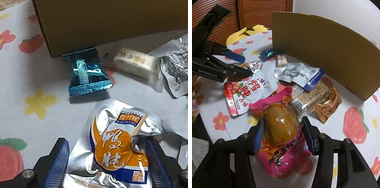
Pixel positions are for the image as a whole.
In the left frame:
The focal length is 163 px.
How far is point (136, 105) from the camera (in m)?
0.142
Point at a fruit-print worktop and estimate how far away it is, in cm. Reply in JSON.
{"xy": [3, 88], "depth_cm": 15.0}
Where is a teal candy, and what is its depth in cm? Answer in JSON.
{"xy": [87, 74], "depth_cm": 13.7}
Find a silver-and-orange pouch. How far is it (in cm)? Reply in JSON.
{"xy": [113, 154], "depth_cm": 10.8}
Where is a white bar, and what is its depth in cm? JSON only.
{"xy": [135, 61], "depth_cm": 14.8}
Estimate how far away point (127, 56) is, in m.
0.151
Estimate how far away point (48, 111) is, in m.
0.138
